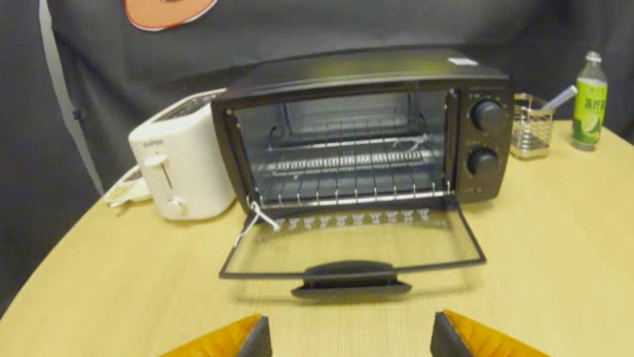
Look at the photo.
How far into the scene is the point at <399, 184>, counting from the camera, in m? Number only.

0.398

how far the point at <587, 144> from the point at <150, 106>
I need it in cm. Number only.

96.5

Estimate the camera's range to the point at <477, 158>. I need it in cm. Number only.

33.1

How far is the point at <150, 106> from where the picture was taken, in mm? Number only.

744

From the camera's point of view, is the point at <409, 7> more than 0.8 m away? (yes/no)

no

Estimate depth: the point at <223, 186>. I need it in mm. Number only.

444

